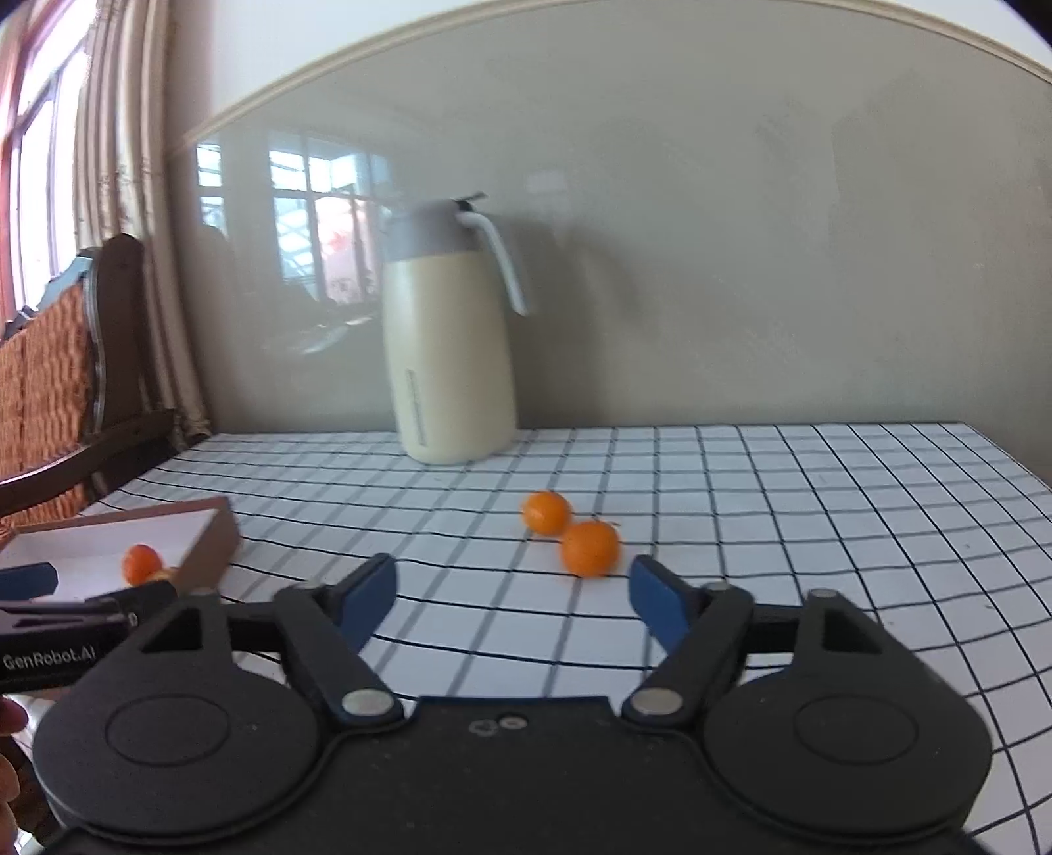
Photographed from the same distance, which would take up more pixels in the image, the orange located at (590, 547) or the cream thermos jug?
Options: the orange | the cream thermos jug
the cream thermos jug

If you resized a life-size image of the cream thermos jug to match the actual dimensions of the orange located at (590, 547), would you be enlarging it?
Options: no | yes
no

